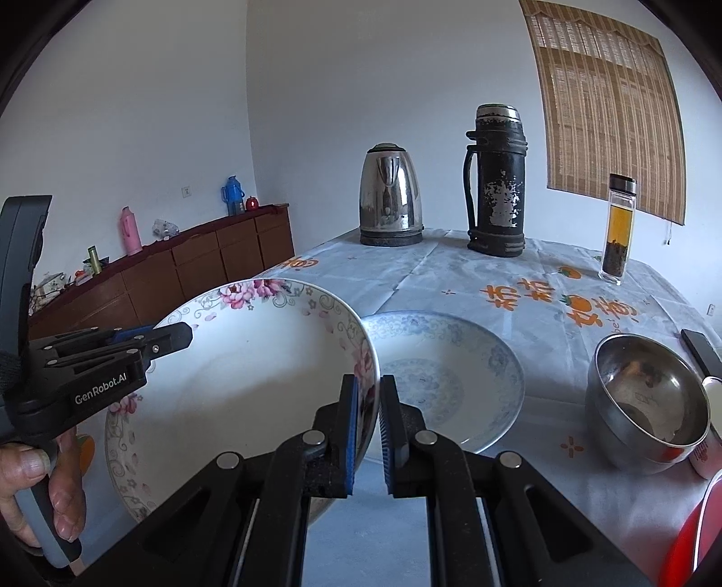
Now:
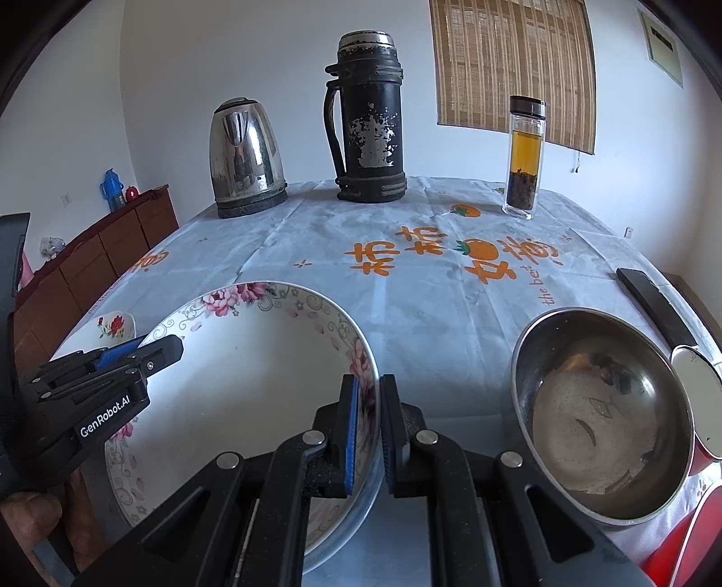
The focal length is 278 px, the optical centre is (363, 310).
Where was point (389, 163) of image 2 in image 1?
[513, 224]
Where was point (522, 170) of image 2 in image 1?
[616, 240]
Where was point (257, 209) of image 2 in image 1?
[399, 243]
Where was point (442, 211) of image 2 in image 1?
[551, 271]
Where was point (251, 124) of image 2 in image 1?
[401, 170]
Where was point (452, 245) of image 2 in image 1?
[558, 297]
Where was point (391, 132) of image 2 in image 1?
[517, 198]
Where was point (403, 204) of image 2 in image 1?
[520, 261]
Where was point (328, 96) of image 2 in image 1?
[467, 158]
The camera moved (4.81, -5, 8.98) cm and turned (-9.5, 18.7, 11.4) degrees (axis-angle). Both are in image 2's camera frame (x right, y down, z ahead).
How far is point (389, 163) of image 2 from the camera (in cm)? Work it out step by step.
Same point in image 1: (513, 224)
Lens distortion: too large to triangulate
Depth ≈ 43.1 cm
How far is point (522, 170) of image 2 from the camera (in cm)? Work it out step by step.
Same point in image 1: (616, 240)
Lens distortion: too large to triangulate
Depth ≈ 36.9 cm
